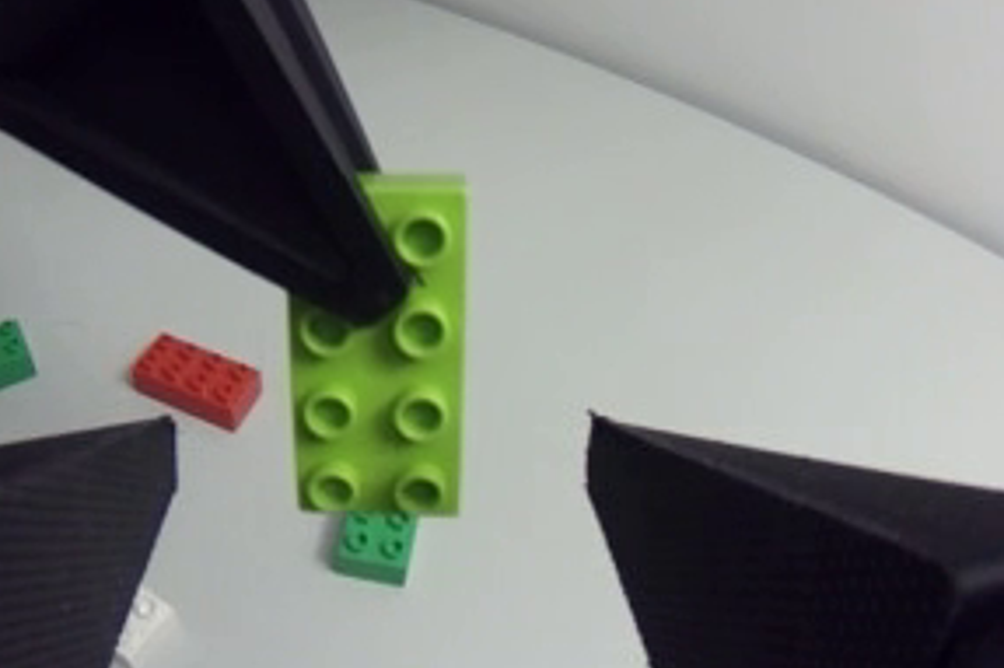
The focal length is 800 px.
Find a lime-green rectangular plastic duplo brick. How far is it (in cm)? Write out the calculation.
Pixel: (393, 400)
Edges: (291, 340), (466, 345)
Size in pixels = √((466 - 291)² + (345 - 340)²) = 175 px
Real size ≈ 3.0 cm
Depth = focal length × real size / size in pixels = 800 × 3.0 / 175 = 13.7 cm
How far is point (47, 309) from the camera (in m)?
0.457
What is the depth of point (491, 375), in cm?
44.5
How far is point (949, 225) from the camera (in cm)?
62.3
